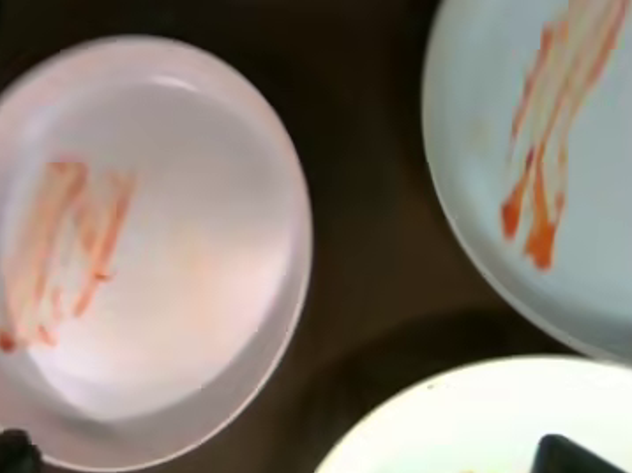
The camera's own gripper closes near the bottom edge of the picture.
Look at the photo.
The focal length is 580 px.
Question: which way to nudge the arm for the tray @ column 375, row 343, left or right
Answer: Right.

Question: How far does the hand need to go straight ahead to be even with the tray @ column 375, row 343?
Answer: 4.8 inches.

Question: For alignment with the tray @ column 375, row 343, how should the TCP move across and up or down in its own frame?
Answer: Right: 1.5 inches, down: 2.3 inches.

